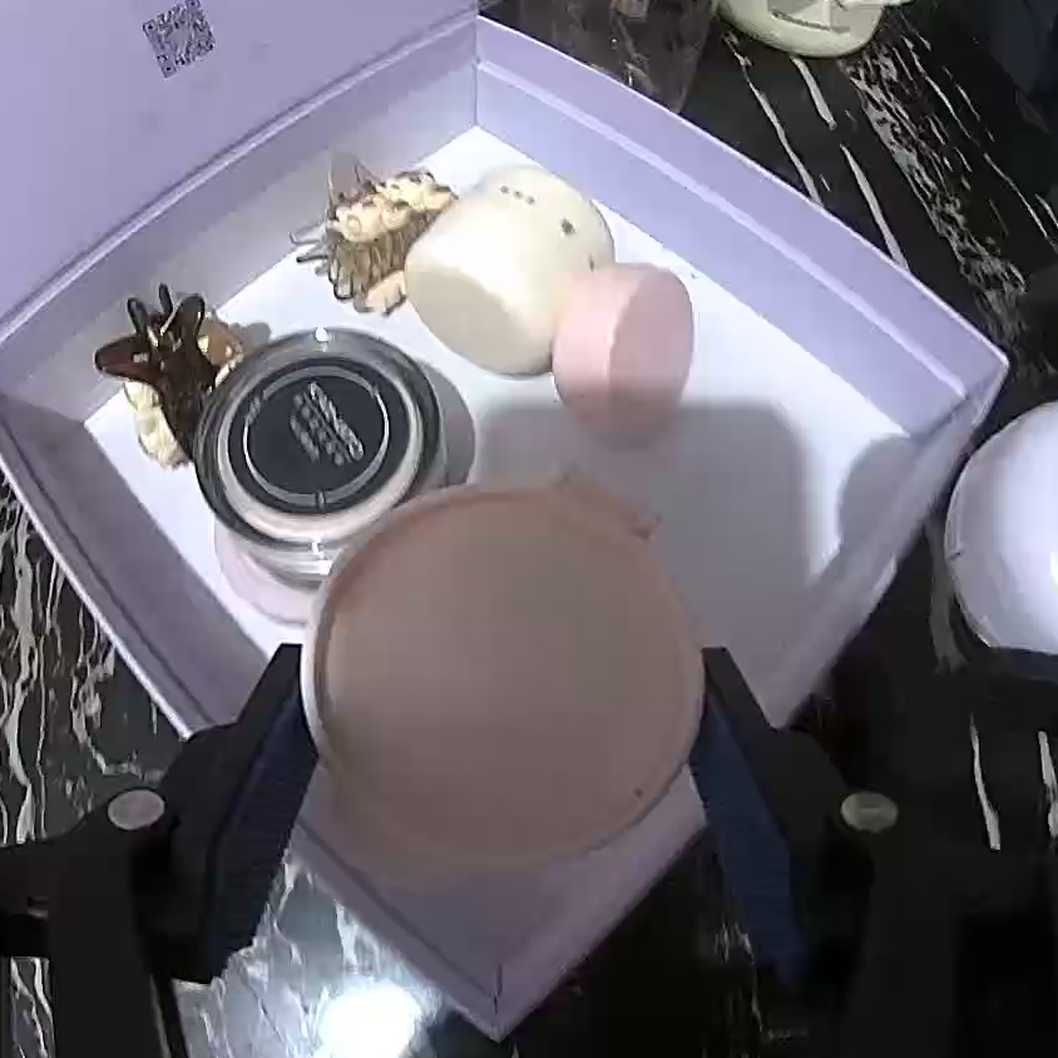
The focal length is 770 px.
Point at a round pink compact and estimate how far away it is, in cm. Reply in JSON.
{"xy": [623, 354], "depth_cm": 20.5}
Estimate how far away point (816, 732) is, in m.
0.201
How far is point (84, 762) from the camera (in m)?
0.192
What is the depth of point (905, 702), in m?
0.204
